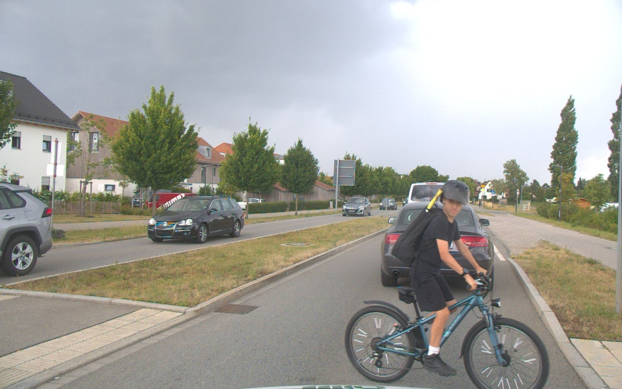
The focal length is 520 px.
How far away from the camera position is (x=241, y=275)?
30.6ft

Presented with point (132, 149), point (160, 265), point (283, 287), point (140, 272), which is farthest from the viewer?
point (132, 149)

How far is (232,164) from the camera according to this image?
3823 cm

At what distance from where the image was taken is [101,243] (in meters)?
16.0

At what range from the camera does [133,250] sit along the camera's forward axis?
14.3 m

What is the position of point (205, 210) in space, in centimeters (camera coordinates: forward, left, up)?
(1699, 359, -59)

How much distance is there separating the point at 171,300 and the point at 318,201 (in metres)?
71.1

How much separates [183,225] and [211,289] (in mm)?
8242

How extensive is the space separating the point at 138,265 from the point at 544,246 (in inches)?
506

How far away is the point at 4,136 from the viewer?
1712cm

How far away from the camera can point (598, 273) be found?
10205 mm

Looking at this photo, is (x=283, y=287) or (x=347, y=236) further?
(x=347, y=236)

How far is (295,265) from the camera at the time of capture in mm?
10543

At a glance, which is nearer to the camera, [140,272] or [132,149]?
[140,272]

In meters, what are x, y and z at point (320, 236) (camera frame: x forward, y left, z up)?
(18.11, -0.14, -1.48)

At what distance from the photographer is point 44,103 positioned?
4077cm

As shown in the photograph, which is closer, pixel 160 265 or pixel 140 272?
pixel 140 272

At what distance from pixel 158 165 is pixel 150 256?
13.9 meters

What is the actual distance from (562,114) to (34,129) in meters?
65.1

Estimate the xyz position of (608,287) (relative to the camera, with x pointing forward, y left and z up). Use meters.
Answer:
(8.59, -4.80, -1.50)

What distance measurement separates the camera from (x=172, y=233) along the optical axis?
633 inches

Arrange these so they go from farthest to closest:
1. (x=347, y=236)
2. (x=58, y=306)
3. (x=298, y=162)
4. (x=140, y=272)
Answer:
(x=298, y=162)
(x=347, y=236)
(x=140, y=272)
(x=58, y=306)

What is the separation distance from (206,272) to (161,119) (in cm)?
1802
